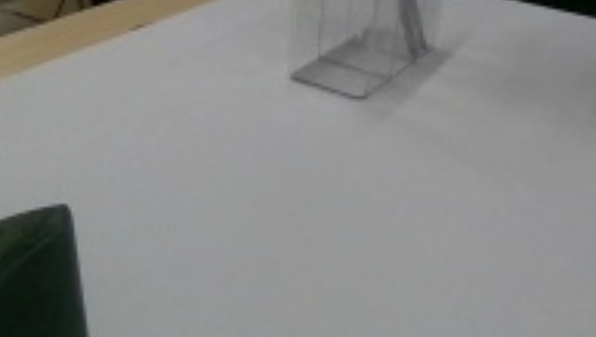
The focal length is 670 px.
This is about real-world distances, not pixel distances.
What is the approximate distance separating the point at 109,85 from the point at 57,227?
372mm

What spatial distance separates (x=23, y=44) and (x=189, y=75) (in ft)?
0.515

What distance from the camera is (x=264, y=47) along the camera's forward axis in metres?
0.503

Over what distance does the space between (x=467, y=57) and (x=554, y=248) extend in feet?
0.765

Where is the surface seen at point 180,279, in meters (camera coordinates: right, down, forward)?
(-0.049, 0.047, 0.284)

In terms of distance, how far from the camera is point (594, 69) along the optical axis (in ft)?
1.663

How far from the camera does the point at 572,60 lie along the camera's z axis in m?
0.520

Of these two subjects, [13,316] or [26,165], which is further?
[26,165]

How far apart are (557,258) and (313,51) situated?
21.0 cm

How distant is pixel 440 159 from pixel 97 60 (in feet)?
0.803

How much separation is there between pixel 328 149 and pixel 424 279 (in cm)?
11.6

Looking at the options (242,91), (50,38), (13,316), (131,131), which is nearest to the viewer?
(13,316)

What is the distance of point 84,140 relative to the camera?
1.237ft

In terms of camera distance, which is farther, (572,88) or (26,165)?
(572,88)

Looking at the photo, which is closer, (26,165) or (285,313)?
(285,313)

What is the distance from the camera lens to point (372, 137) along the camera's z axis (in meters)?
0.398

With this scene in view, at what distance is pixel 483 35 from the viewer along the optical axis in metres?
0.557

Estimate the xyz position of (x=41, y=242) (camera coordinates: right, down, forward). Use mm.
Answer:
(-30, 9, 79)

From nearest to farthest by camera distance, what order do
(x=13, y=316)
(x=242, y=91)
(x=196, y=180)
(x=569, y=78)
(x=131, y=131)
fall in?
(x=13, y=316)
(x=196, y=180)
(x=131, y=131)
(x=242, y=91)
(x=569, y=78)

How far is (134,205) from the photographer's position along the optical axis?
327 millimetres

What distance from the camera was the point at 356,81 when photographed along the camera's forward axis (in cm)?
43.6

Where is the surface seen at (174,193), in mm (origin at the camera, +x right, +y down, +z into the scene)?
(-61, 12, 339)

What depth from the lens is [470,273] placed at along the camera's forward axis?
29.7 cm
